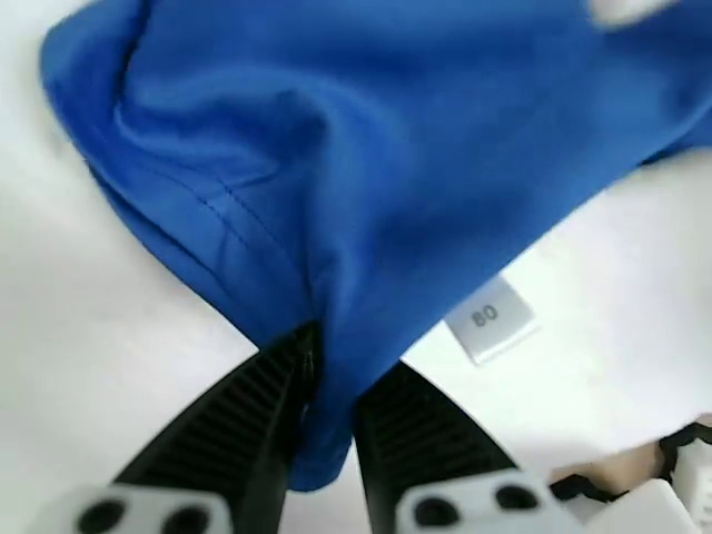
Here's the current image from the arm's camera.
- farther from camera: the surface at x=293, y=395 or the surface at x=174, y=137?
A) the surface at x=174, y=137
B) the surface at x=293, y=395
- A)
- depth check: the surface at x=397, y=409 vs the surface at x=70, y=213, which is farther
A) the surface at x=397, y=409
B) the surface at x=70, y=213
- B)
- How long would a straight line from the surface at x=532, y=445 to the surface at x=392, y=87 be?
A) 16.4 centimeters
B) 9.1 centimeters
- A)
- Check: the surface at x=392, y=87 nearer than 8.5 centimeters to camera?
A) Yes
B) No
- B)
